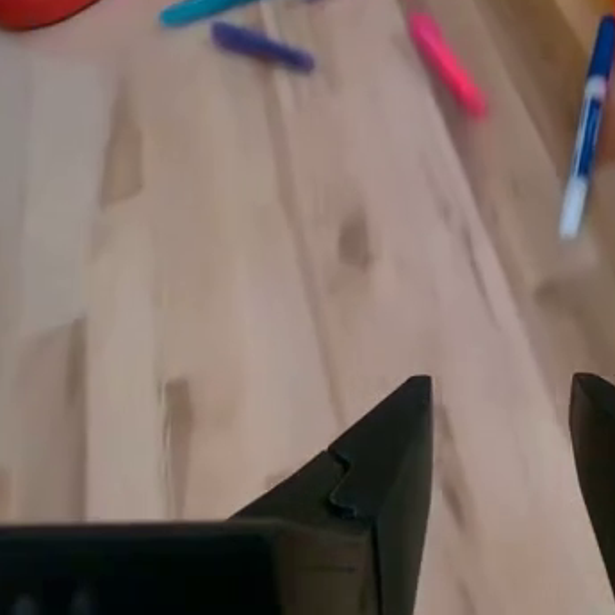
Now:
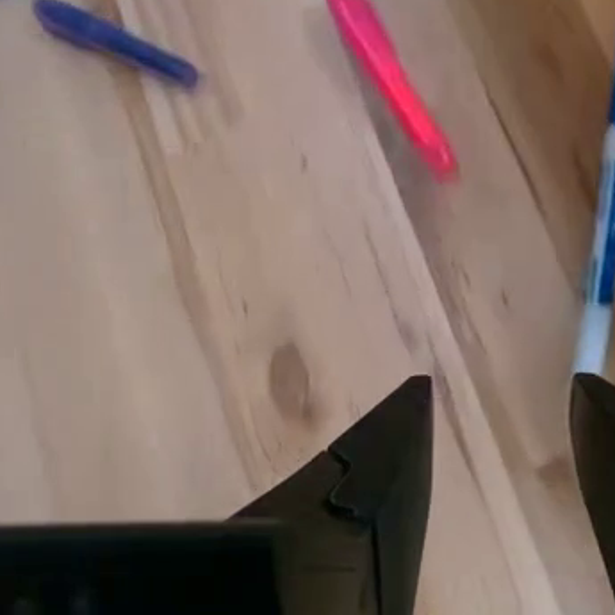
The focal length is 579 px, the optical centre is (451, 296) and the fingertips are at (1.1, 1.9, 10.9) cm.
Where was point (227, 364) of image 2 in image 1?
[307, 234]
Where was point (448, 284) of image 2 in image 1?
[476, 178]
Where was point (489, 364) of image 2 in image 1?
[500, 225]
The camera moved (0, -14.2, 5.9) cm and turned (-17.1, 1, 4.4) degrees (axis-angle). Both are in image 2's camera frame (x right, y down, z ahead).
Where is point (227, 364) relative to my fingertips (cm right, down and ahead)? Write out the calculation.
Match in image 1: (307, 234)
Lens distortion: small
Corrected for the turn = (307, 234) rotated by (17.1, -1, -4.4) degrees = (273, 60)
Parallax in y = 60 - 364 = -304 px
Pixels from centre = 60 - 296 = -236 px
Depth = (focal length · move down - pixels from centre · move ahead) / parallax = (579 · (-14.2) - (-236) · 5.9) / (-304) = (-8221.8 - (-1392.4)) / (-304) = -6829.4 / (-304) = 22.5 cm
Right of the camera = (x - centre x) · depth / focal length = (227 - 451) · 22.5 / 579 = -8.7 cm
Down from the camera = (y - centre y) · depth / focal length = (364 - 296) · 22.5 / 579 = 2.6 cm
From the fingertips = (right, down, depth) - fingertips = (-8.7, 2.6, 22.5) - (1.1, 1.9, 10.9) = (-9.8, 0.7, 11.6) cm
Between the fingers? no
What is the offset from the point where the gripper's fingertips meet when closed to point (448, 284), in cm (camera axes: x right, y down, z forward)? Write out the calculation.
Match in image 1: (476, 178)
Lens distortion: small
Corrected for the turn = (476, 178) rotated by (17.1, -1, -4.4) degrees = (451, -21)
Parallax in y = -21 - 284 = -305 px
Pixels from centre = -21 - 296 = -317 px
Depth = (focal length · move down - pixels from centre · move ahead) / parallax = (579 · (-14.2) - (-317) · 5.9) / (-305) = (-8221.8 - (-1870.3)) / (-305) = -6351.5 / (-305) = 20.8 cm
Right of the camera = (x - centre x) · depth / focal length = (448 - 451) · 20.8 / 579 = -0.1 cm
Down from the camera = (y - centre y) · depth / focal length = (284 - 296) · 20.8 / 579 = -0.4 cm
From the fingertips = (right, down, depth) - fingertips = (-0.1, -0.4, 20.8) - (1.1, 1.9, 10.9) = (-1.2, -2.3, 9.9) cm
Between the fingers? no
